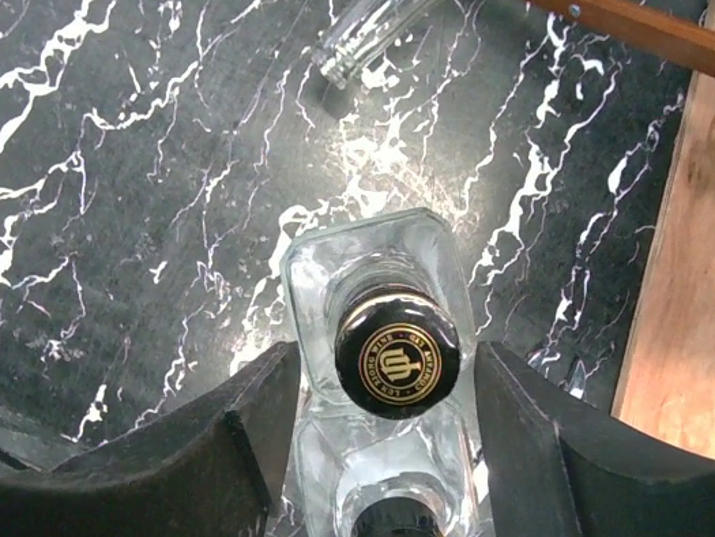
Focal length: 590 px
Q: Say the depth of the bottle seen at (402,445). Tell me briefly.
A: Approximately 8.0 in.
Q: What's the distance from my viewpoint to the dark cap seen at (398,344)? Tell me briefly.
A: 5.1 in.
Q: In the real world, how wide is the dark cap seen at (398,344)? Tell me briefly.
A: 1.1 in or so.
